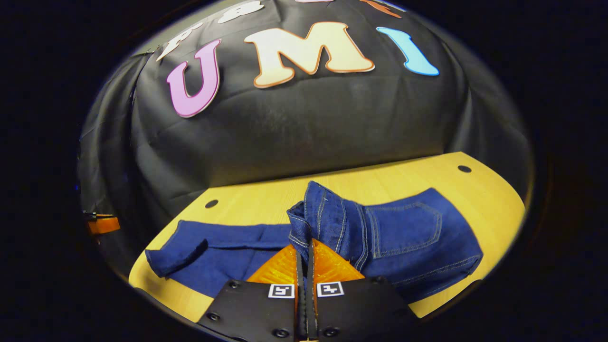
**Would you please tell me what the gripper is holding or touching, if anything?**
The gripper's fingers appear to be at the folded blue denim garment, touching or gripping it.

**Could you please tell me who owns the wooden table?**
I'm afraid the photo can't tell me who owns the table.

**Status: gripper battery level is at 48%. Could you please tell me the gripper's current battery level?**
The gripper's battery level is 48%.

**the back pocket located at (408,232) further from lens than the surface at (287,197)
Yes or no?**
No

**How far from the camera would you say the table located at (266,199) is?**
42.9 centimetres

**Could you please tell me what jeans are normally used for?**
Jeans are normally worn as clothing on the legs and lower body.

